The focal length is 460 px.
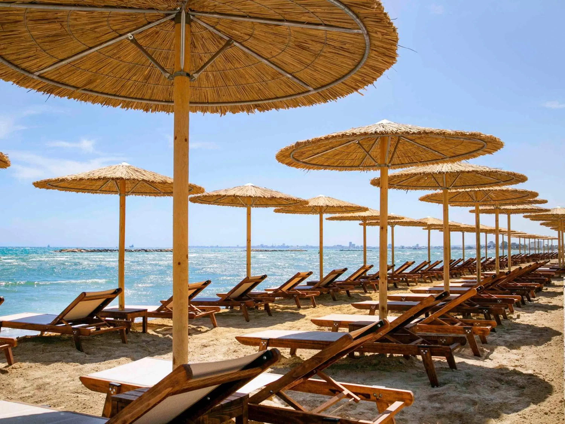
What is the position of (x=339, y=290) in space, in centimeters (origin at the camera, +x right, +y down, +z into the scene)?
(127, 174, 1012)

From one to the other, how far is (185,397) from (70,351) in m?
3.86

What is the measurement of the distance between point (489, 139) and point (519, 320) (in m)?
3.69

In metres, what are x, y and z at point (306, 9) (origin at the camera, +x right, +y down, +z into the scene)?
(0.13, -1.10, 2.47)

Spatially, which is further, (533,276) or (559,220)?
(559,220)

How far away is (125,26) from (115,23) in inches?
3.0

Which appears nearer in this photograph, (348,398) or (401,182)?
(348,398)

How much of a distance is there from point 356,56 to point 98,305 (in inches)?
175

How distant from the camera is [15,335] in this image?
22.7 ft

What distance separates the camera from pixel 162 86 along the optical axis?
355 centimetres

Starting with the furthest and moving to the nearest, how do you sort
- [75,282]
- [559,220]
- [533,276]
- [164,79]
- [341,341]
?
1. [75,282]
2. [559,220]
3. [533,276]
4. [164,79]
5. [341,341]

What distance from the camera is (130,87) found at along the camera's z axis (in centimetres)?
347

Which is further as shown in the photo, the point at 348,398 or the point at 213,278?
the point at 213,278

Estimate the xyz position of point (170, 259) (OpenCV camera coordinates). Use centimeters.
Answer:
(-1549, 658, 6281)

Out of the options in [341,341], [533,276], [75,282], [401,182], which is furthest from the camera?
[75,282]

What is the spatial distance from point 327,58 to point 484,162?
617cm

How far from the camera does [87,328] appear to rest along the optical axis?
514 cm

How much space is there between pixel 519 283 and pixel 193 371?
32.5 ft

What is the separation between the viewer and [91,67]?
3213 millimetres

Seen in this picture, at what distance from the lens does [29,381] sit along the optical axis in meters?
4.01

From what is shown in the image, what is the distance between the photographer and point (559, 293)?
1102 cm

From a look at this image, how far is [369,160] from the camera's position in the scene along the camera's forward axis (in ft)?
19.9

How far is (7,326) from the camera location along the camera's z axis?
553cm
